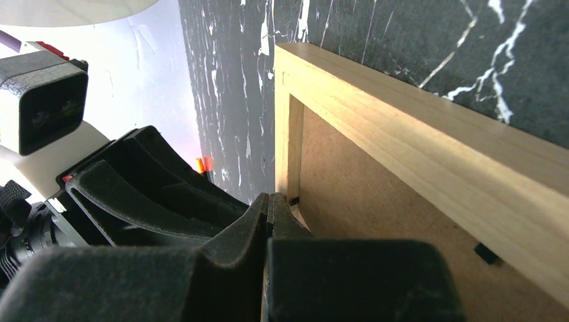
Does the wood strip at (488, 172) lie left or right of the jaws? Right, judging by the image.
